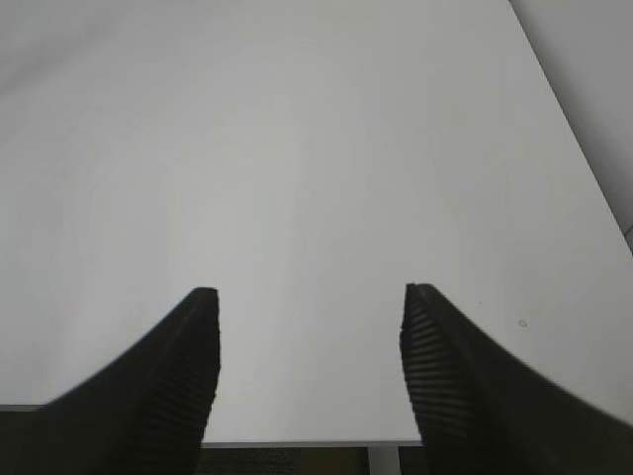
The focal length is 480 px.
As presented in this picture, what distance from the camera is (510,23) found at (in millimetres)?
513

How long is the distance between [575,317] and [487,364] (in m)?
0.281

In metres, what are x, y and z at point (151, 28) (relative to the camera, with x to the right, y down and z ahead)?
(-0.173, -0.198, 0.507)

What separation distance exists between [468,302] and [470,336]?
250 millimetres

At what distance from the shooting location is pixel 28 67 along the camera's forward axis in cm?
46.7

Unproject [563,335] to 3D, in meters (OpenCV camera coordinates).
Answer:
(0.157, 0.075, 0.315)

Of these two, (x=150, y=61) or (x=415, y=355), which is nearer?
(x=415, y=355)

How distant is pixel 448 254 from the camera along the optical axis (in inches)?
13.75

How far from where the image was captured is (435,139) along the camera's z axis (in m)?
0.415

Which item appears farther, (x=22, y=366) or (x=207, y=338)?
(x=22, y=366)

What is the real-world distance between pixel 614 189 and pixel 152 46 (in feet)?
1.473

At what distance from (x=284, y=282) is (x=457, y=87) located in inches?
10.00

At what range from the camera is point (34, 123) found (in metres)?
0.427

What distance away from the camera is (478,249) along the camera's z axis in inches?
13.85

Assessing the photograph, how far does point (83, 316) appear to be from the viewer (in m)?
0.329

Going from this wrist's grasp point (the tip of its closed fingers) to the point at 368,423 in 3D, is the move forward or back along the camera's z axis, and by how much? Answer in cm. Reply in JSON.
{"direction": "forward", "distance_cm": 16.5}

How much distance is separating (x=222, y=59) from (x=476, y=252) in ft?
0.996

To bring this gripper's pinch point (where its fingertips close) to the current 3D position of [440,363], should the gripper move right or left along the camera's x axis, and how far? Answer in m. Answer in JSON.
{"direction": "right", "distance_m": 0.024}

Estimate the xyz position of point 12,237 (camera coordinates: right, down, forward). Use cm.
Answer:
(-22.6, 1.4, 36.1)

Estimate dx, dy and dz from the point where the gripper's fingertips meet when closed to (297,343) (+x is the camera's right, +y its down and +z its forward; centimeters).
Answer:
(-1.3, 5.5, 19.2)

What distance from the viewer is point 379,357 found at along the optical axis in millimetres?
307

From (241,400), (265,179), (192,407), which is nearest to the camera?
(192,407)

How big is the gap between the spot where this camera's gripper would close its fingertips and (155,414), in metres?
0.052

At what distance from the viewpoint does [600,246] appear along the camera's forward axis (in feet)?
1.157

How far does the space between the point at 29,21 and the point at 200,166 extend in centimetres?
27.3

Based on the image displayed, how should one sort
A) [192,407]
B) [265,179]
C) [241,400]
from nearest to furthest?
[192,407], [241,400], [265,179]

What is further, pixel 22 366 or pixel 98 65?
pixel 98 65
